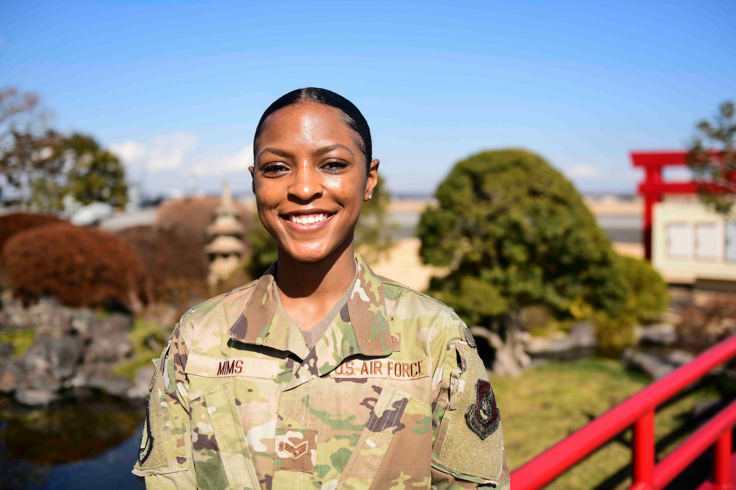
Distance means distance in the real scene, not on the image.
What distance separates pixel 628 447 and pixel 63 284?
10848 mm

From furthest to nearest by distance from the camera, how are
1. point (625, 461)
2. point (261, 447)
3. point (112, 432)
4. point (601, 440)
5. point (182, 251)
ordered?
point (182, 251), point (112, 432), point (625, 461), point (601, 440), point (261, 447)

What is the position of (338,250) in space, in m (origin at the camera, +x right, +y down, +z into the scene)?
(-0.09, 0.02, 1.59)

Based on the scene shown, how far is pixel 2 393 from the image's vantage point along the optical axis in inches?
346

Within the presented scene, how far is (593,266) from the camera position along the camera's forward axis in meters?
8.37

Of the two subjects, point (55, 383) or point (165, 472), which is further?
point (55, 383)

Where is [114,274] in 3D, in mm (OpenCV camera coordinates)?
(-5614, 644, 11539)

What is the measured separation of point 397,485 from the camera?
1402 millimetres

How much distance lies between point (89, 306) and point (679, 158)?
15.5 metres

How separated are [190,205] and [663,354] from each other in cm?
1659

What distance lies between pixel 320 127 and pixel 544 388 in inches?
322

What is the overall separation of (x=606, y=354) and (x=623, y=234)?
101 ft

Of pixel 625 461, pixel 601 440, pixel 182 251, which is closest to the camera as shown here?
pixel 601 440

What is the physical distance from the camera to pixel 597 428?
201cm

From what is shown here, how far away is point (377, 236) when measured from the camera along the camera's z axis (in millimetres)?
10945

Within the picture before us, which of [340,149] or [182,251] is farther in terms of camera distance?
[182,251]

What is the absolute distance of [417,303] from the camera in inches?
62.1

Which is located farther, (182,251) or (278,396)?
(182,251)

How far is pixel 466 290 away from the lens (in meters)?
8.29

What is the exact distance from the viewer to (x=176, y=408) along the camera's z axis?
1466 mm

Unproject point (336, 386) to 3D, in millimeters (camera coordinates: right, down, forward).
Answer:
(-86, 392, 1445)

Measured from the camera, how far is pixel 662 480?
2.44 m

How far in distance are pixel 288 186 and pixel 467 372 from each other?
2.33ft
